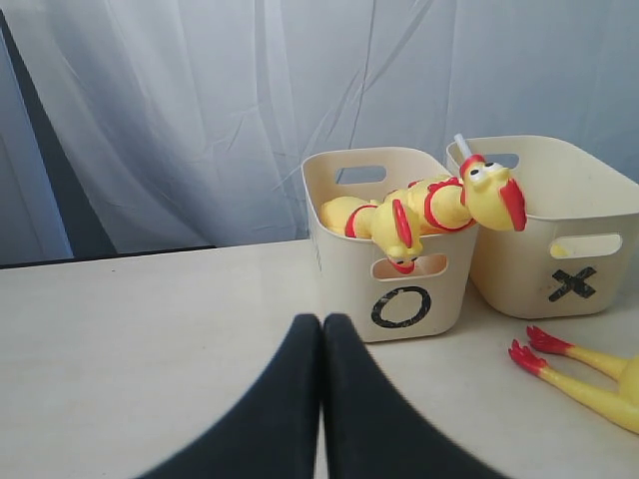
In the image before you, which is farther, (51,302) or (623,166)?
(623,166)

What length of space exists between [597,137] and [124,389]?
33.72 inches

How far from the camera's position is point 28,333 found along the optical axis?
1.912ft

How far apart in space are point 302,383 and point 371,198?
0.640m

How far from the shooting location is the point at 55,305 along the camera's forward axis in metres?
0.630

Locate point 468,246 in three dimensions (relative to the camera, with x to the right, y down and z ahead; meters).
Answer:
(0.153, 0.030, 0.502)

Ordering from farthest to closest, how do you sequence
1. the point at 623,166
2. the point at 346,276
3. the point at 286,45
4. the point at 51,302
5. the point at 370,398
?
1. the point at 623,166
2. the point at 286,45
3. the point at 51,302
4. the point at 346,276
5. the point at 370,398

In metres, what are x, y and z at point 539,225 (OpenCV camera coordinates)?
(0.230, 0.008, 0.513)

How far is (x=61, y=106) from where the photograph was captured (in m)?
0.850

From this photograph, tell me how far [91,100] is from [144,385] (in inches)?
20.75

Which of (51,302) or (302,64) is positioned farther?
(302,64)

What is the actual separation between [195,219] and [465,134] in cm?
53.7

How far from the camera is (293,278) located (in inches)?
26.32

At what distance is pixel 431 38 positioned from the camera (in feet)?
2.535

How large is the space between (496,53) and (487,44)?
23mm

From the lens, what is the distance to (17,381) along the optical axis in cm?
51.9

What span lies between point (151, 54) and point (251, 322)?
45.1cm

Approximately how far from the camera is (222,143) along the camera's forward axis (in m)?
0.837

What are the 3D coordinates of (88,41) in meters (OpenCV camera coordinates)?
(-0.355, -0.272, 0.767)

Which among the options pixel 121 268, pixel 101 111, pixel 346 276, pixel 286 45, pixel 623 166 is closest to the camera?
pixel 346 276

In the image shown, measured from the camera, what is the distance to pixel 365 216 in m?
0.488

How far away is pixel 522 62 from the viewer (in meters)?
0.805

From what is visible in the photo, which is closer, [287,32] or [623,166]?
[287,32]
